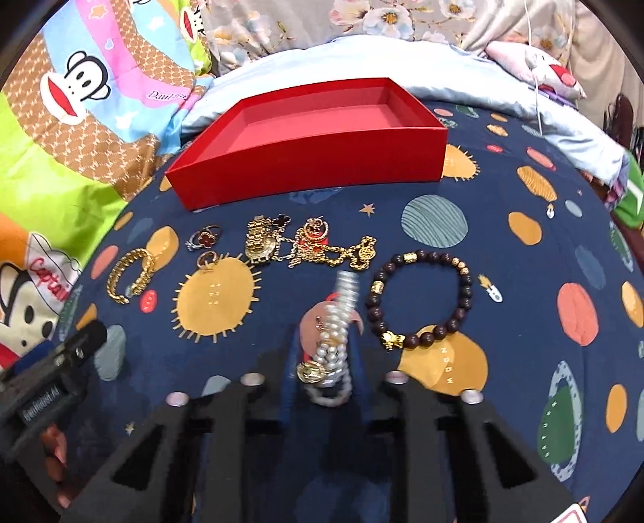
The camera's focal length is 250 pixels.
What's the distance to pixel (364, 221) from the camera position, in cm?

Maybe 17.3 cm.

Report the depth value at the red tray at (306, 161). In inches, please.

6.9 in from the camera.

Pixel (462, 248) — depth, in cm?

About 14.7 cm from the camera.

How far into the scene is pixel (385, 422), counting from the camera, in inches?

It's about 2.5 in away.

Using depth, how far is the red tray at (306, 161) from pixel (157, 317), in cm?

They're about 16.2 cm apart.

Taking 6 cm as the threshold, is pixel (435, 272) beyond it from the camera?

Yes.

